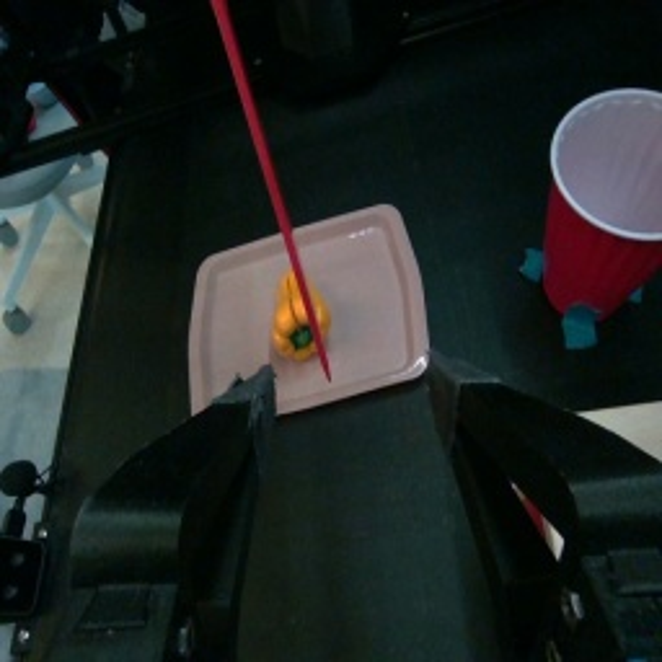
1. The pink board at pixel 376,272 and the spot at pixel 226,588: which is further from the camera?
Farther: the pink board at pixel 376,272
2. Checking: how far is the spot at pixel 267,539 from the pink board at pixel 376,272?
Estimated: 21 cm.
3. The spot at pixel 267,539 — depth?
It's about 32 cm away.
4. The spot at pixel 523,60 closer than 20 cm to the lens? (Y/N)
N.
